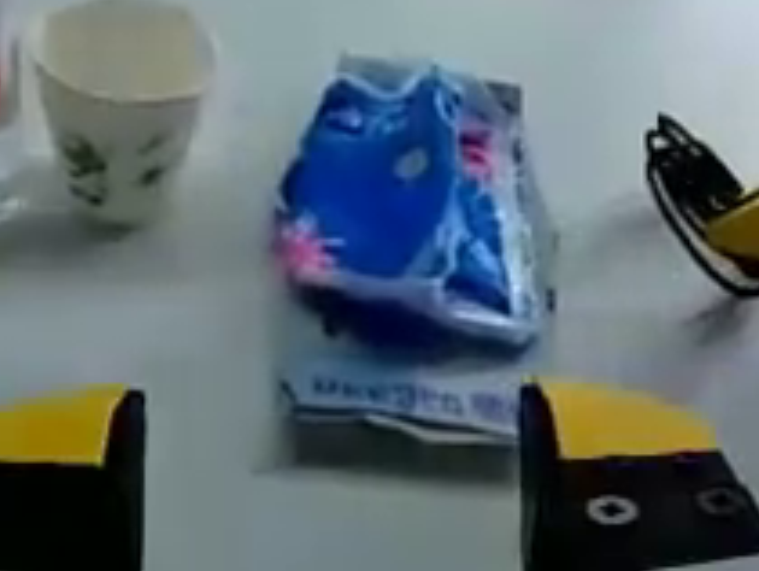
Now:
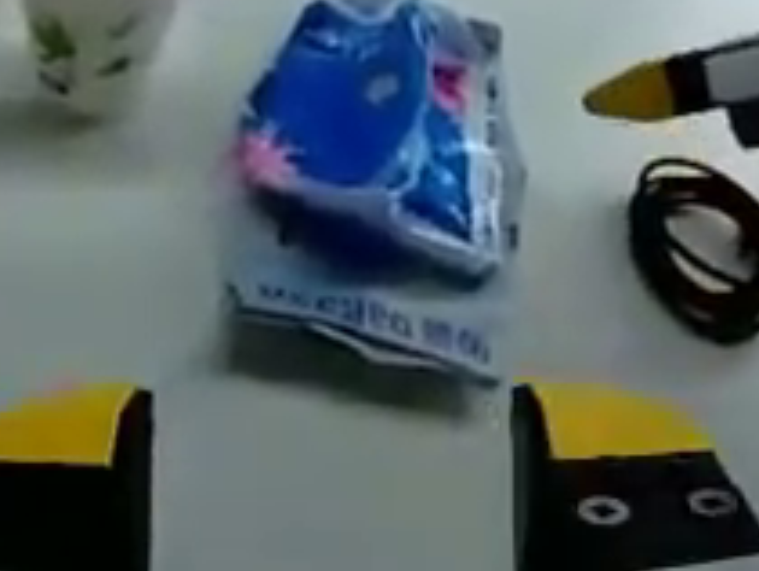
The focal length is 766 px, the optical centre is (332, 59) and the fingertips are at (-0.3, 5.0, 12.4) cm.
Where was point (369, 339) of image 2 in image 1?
[422, 422]
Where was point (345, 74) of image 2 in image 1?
[373, 154]
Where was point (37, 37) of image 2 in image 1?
[66, 155]
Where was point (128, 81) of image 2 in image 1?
[159, 187]
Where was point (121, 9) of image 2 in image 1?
[148, 127]
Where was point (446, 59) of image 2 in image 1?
[470, 126]
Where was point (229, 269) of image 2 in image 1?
[280, 367]
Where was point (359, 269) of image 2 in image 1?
[404, 351]
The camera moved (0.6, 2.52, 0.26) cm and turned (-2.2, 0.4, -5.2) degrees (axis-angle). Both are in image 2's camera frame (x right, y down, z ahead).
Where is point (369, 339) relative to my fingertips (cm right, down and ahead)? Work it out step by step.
Match in image 1: (422, 422)
Lens distortion: too large to triangulate
Depth ≈ 24.9 cm
Right of the camera ≈ 1.3 cm
Down from the camera ≈ 9.5 cm
Offset = (right, down, depth) - fingertips = (1.3, 9.5, 24.9) - (-0.3, 5.0, 12.4) = (1.6, 4.5, 12.5) cm
Between the fingers? no
